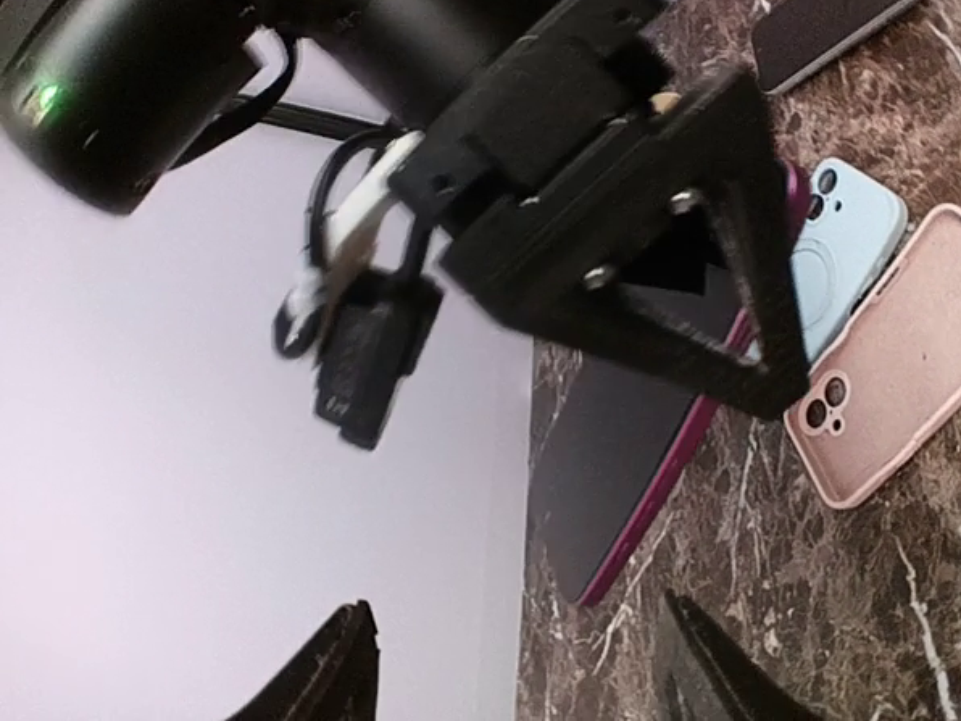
To open up the sideways distance to the phone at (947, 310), should the arm shift right or left as seen by the wrist camera?
[A] right [B] left
Answer: B
If you stood in front of the camera facing into its lens, which hand would be on the side of the phone: left or right?
[A] right [B] left
Answer: B
